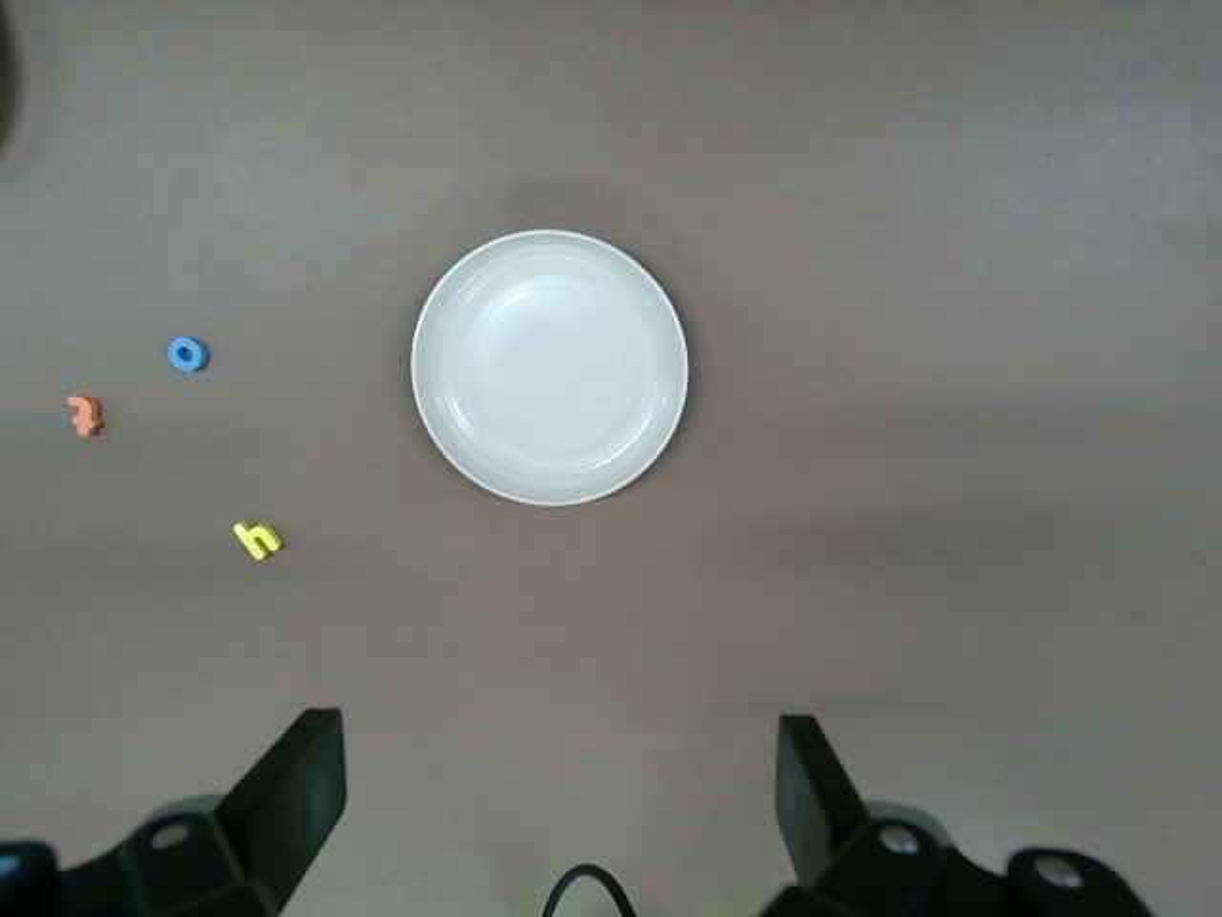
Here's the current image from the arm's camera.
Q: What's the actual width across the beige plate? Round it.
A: Something like 20 cm.
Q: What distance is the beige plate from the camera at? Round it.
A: That's 55 cm.
